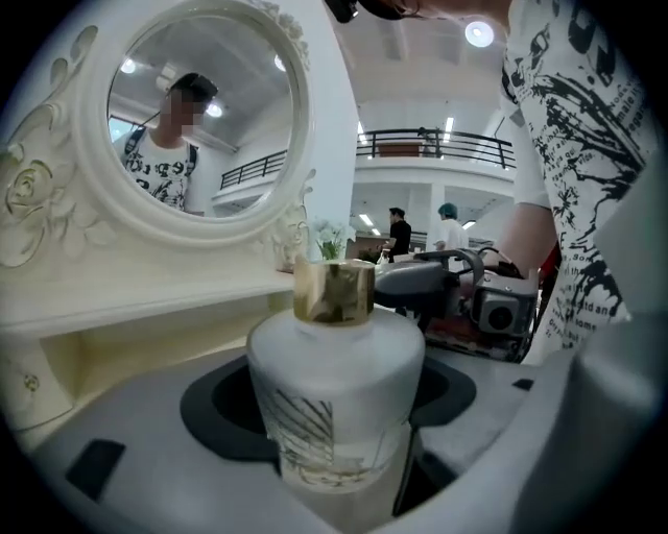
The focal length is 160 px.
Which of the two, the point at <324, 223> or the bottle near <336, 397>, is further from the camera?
point at <324, 223>
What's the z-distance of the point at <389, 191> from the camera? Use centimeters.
314.0
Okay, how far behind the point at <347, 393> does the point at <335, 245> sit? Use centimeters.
49.0
